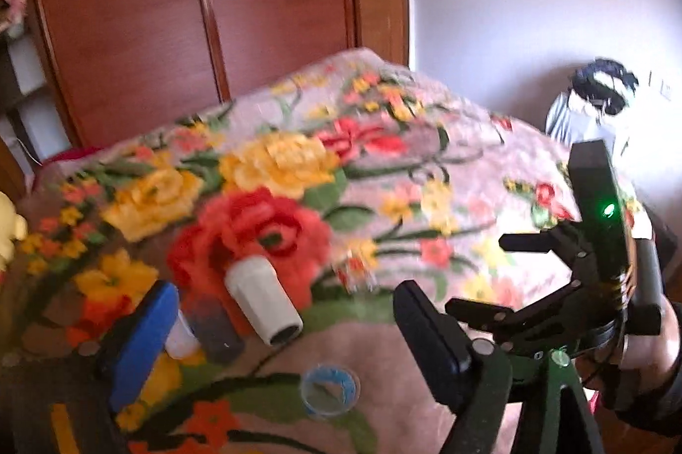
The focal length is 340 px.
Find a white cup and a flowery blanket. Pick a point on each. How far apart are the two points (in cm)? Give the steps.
White cup: at (265, 300), depth ~ 48.1 cm
Flowery blanket: at (392, 175), depth ~ 81.6 cm
Offset across the image ~ 36.4 cm
Depth offset = 81.6 - 48.1 = 33.5 cm
Straight-line distance = sqrt(offset across the image**2 + depth offset**2) = sqrt(36.4**2 + 33.5**2) = 49.5 cm
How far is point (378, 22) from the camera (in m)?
1.829
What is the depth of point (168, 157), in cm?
94.1
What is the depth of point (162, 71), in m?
1.083
